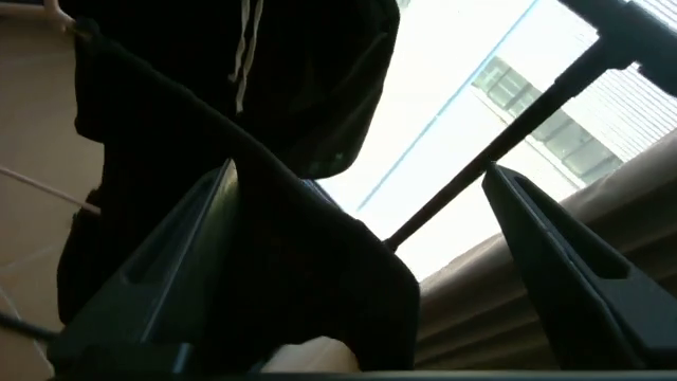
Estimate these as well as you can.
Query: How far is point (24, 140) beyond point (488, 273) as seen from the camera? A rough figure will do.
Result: 370 mm
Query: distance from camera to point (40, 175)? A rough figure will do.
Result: 1136 mm
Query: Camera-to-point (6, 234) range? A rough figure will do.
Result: 1007 mm
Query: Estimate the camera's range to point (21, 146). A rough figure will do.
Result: 1166 mm
